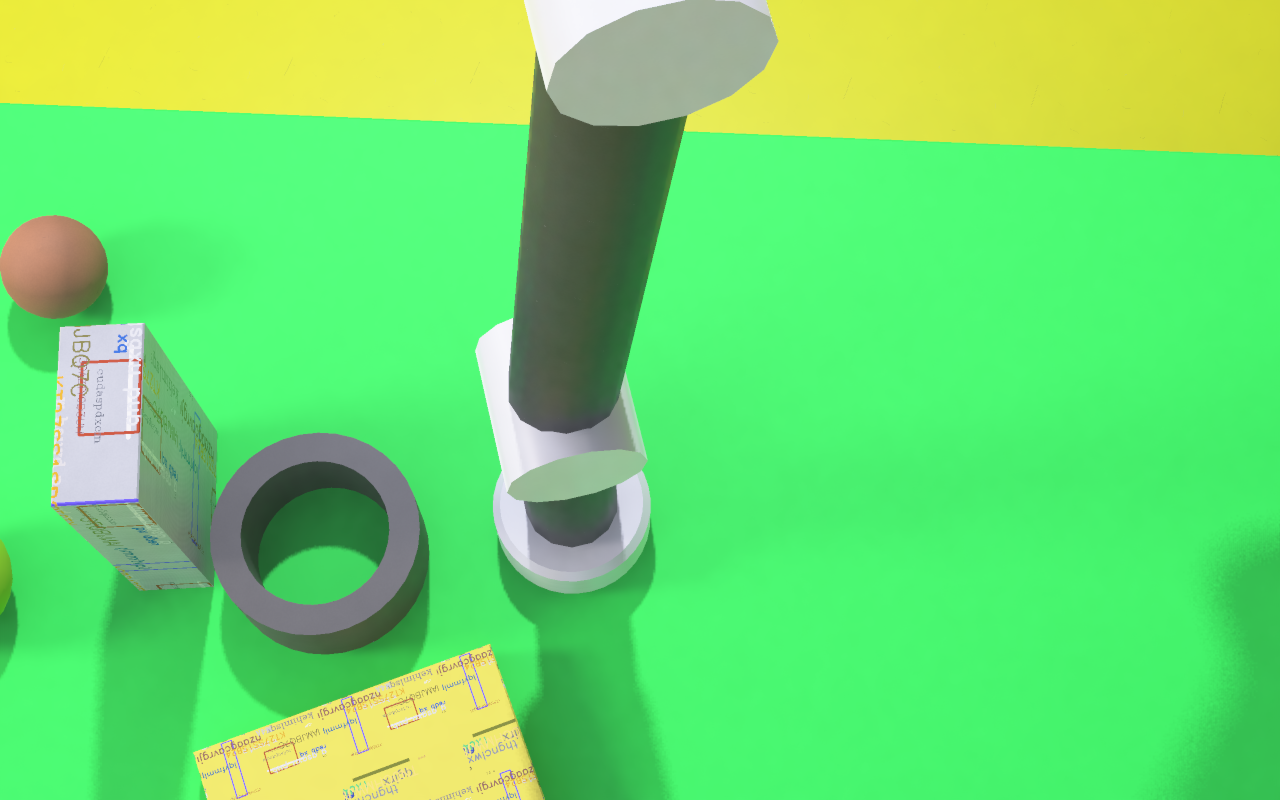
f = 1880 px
Query: What is the depth value of the box at (x=133, y=457), in centimetres? Roughly is fine. Digits only.
Result: 85
Query: Roughly how far is the spot at (x=919, y=191) from the ball at (x=53, y=266) in the actual scene, in centimetres? Roughly is fine. Digits only.
Result: 48
Query: Camera distance of the ball at (x=53, y=266), in centimetres? Roughly is fine. Digits only.
Result: 100
